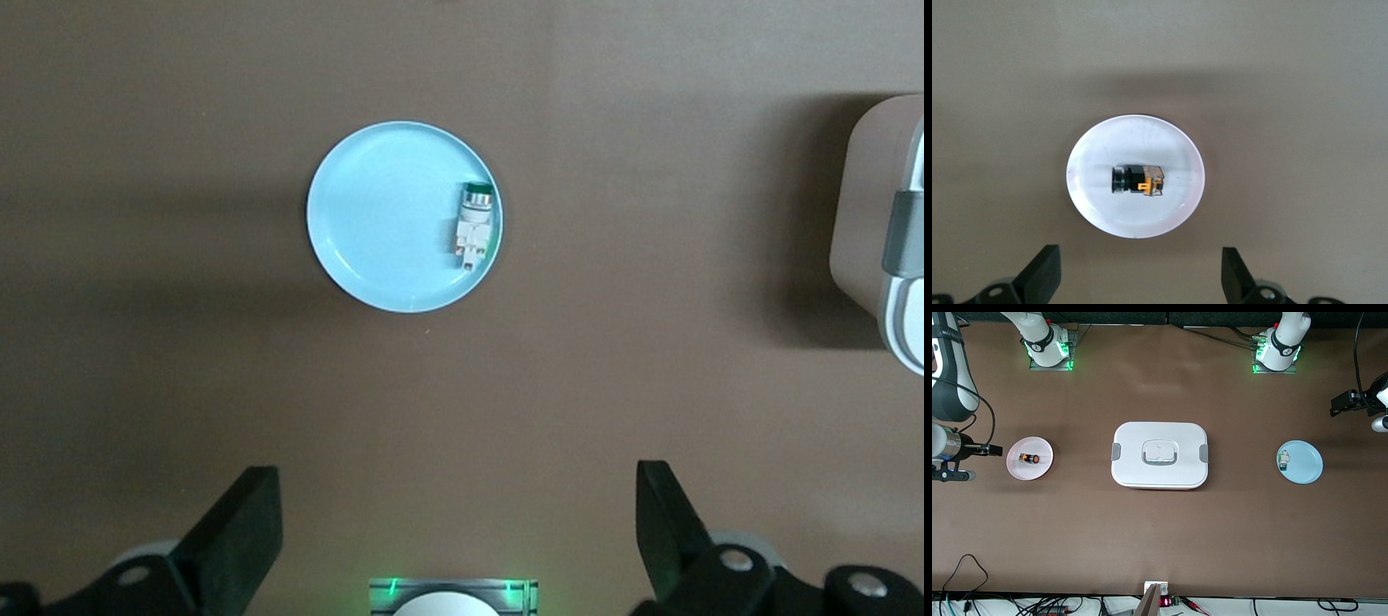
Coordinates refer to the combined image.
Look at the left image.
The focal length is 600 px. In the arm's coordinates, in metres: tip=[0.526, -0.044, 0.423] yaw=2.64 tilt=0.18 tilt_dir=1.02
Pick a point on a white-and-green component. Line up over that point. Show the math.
White-and-green component: pixel (473, 224)
Where the gripper would land: (491, 197)
Error right in the picture ≈ -0.017 m
Error up in the picture ≈ -0.023 m
Picture right, in the arm's axes = (cos(yaw), sin(yaw)) = (cos(2.64), sin(2.64)) = (-0.877, 0.481)
Picture up, in the arm's axes = (-sin(yaw), cos(yaw)) = (-0.481, -0.877)
Move = error right × picture right + error up × picture up = -0.017 × (-0.877, 0.481) + (-0.023) × (-0.481, -0.877) = (0.026, 0.012) m
Target = tip + move = (0.526, -0.044) + (0.026, 0.012) = (0.552, -0.032) m
Distance to move = √(0.026² + 0.012²) = 0.029 m
Lined up already (within 0.02 m)? 0.029 ≥ 0.02, so no
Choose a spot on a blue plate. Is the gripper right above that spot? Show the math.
Blue plate: pixel (370, 219)
Where the gripper would land: (491, 197)
Error right in the picture ≈ -0.119 m
Error up in the picture ≈ -0.023 m
Picture right, in the arm's axes = (cos(yaw), sin(yaw)) = (cos(2.64), sin(2.64)) = (-0.877, 0.481)
Picture up, in the arm's axes = (-sin(yaw), cos(yaw)) = (-0.481, -0.877)
Move = error right × picture right + error up × picture up = -0.119 × (-0.877, 0.481) + (-0.023) × (-0.481, -0.877) = (0.115, -0.037) m
Target = tip + move = (0.526, -0.044) + (0.115, -0.037) = (0.641, -0.081) m
Distance to move = √(0.115² + (-0.037)²) = 0.121 m
Lined up (within 0.02 m)? 0.121 ≥ 0.02, so no
